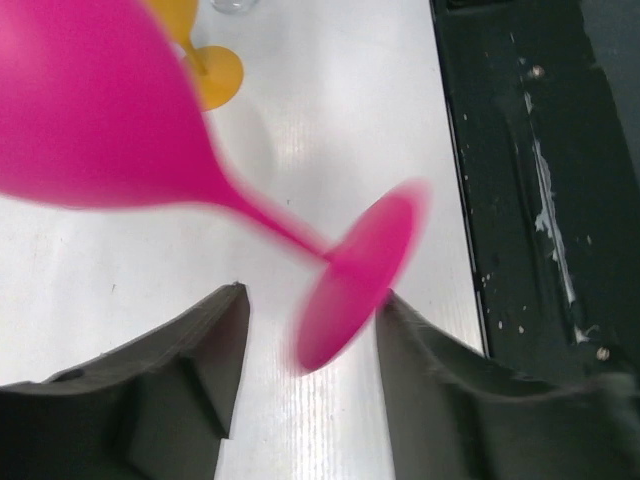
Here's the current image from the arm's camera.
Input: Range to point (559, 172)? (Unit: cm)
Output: I'd estimate 35.1 cm.
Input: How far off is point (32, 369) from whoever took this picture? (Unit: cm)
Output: Approximately 36.6 cm.
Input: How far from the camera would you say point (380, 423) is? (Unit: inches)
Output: I'd say 12.5 in.
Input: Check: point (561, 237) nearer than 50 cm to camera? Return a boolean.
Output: True
